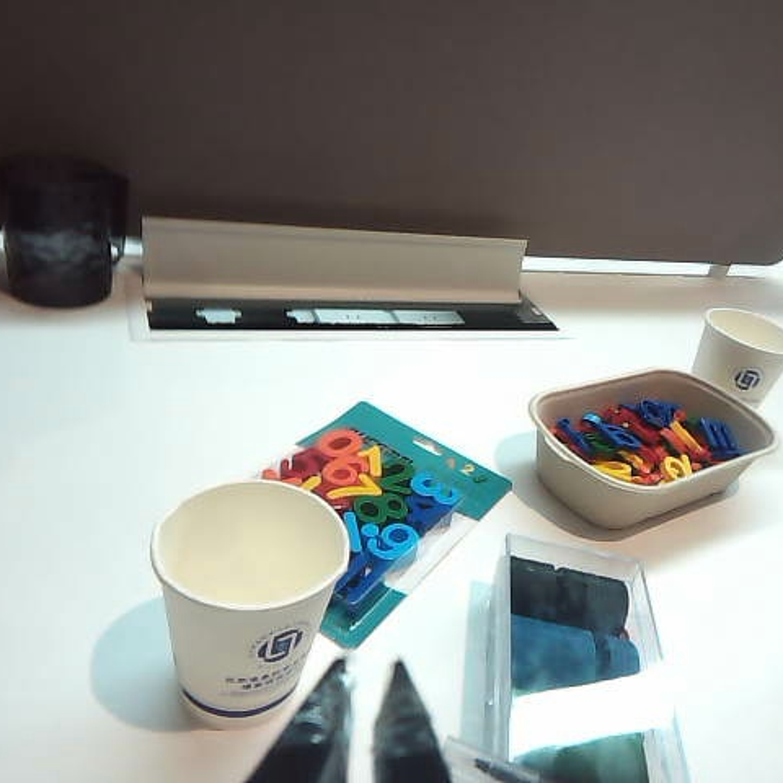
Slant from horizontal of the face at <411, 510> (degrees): 6
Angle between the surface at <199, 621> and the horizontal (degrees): 82
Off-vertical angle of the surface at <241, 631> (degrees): 7
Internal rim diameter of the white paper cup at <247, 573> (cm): 6.6
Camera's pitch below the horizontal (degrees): 32
